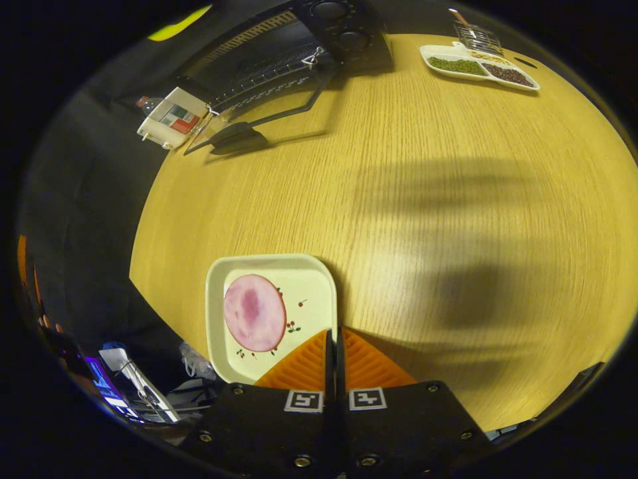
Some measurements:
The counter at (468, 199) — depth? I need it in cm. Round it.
The camera is 12 cm from the counter at (468, 199).
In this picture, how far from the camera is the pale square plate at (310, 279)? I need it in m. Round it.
It's roughly 0.16 m from the lens.
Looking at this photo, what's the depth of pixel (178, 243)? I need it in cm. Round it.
About 29 cm.
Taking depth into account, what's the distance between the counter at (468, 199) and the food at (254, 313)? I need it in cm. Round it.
Estimated: 21 cm.
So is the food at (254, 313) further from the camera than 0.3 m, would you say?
no
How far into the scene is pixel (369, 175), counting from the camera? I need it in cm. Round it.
16 cm or so.
